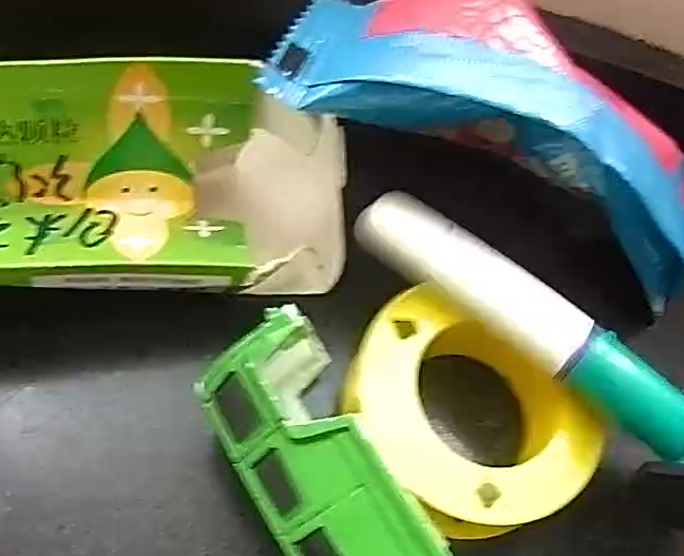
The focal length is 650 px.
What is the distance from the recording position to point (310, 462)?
10.6cm

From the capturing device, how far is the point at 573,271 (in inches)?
6.99

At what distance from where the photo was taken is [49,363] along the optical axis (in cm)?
13.6

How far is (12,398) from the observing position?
130 millimetres

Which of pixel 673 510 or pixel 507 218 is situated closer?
pixel 673 510

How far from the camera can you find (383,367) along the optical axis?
0.128 metres

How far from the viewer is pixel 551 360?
4.98 inches

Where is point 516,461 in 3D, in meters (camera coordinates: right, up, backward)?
(0.041, -0.042, -0.143)

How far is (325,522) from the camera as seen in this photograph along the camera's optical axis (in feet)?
0.334

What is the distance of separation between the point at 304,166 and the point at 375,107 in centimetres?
2.6

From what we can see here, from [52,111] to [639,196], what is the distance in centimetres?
12.4

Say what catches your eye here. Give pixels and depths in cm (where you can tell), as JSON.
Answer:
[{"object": "yellow ring", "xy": [472, 416]}, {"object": "green cap", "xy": [654, 401], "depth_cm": 12.1}, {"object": "blue-and-red wrapper", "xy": [509, 99], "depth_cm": 11.5}, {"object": "green medicine box", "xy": [44, 173], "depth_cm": 13.3}]

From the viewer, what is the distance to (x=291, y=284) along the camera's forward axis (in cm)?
15.2

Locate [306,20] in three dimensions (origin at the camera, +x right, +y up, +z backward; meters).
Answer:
(-0.007, 0.056, -0.131)

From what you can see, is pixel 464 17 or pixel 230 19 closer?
pixel 464 17

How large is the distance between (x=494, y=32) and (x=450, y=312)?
0.198 ft

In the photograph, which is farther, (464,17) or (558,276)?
(558,276)
